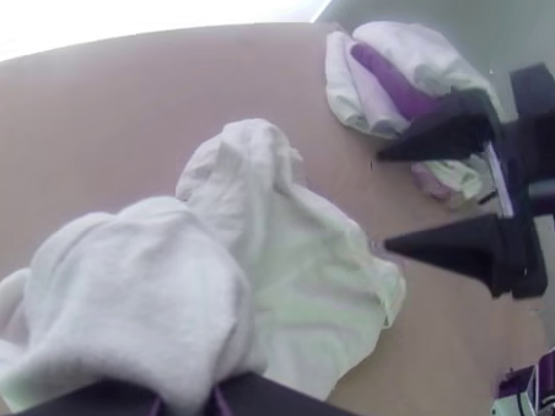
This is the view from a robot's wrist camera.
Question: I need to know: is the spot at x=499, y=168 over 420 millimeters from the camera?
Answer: no

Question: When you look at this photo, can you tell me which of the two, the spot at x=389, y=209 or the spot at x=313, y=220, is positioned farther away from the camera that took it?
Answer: spot at x=389, y=209

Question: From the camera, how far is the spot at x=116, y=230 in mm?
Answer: 101

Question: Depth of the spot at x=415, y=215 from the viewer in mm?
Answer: 577

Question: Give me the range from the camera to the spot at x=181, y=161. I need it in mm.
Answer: 394

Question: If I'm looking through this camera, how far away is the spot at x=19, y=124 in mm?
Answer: 318

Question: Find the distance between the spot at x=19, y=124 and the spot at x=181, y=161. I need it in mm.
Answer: 156

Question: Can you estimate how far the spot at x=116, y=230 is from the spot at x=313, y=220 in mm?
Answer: 292

